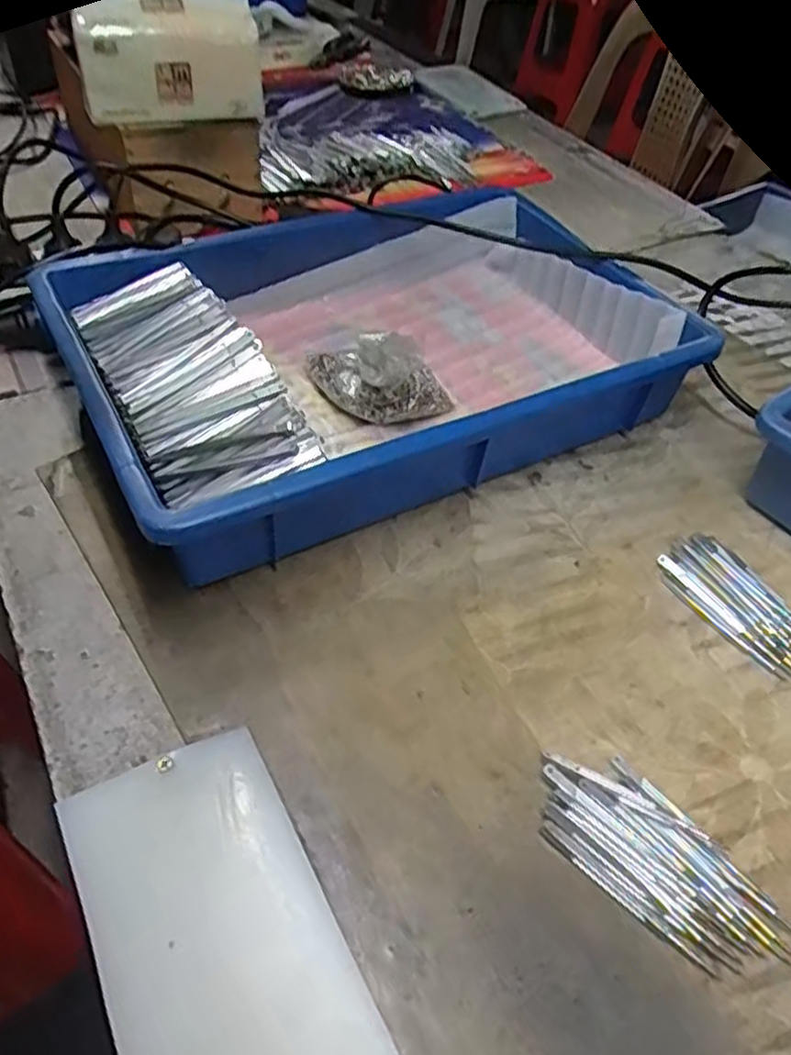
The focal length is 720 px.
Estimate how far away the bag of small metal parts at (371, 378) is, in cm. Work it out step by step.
Opposite edges: (309, 378), (438, 379)
Physical span ≈ 9.4 cm
Span in pixels = √((438 − 309)² + (379 − 378)²) = 129 px
Depth = focal length × physical span / span in pixels = 720 × 9.4 / 129 = 52.5 cm
